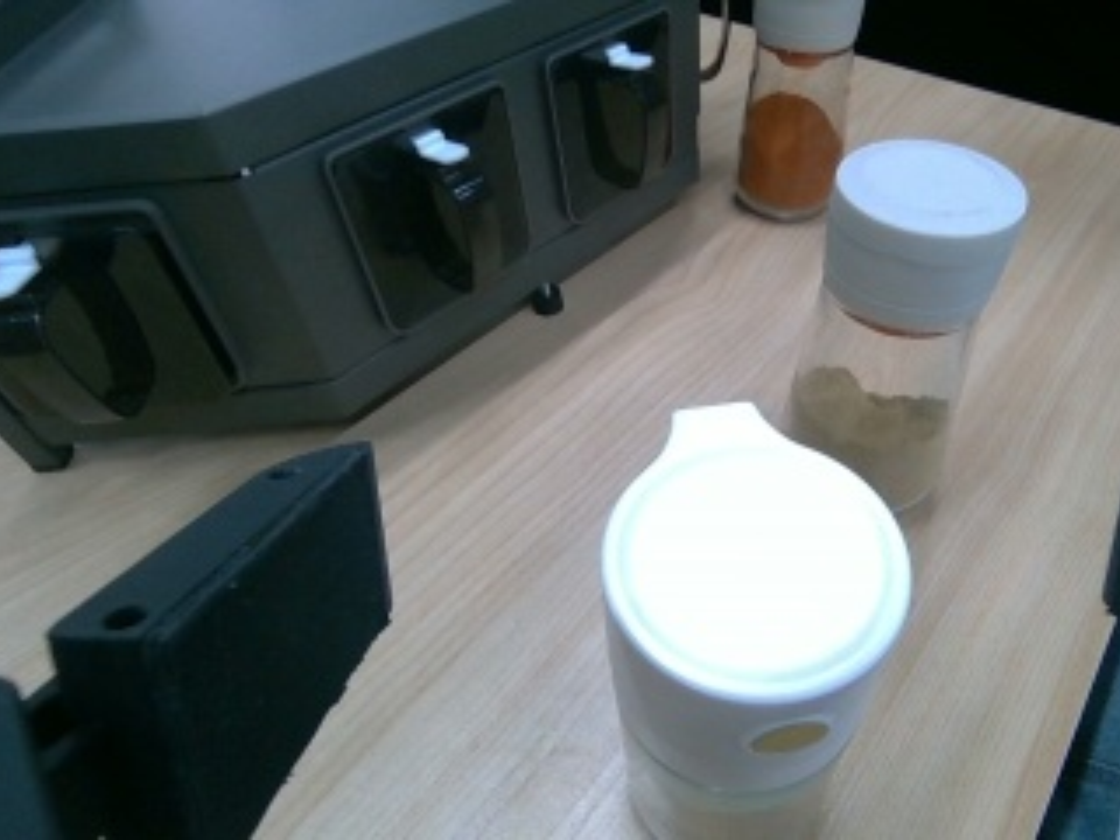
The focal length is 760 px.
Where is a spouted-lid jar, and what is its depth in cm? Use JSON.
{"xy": [754, 652], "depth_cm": 15.0}
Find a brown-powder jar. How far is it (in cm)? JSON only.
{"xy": [894, 316], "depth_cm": 24.8}
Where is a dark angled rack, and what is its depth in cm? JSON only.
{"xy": [243, 194], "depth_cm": 26.2}
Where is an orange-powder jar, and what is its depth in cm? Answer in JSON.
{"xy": [796, 106], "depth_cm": 42.4}
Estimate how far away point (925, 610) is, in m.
0.292
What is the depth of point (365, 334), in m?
0.319
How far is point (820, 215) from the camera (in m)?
0.491
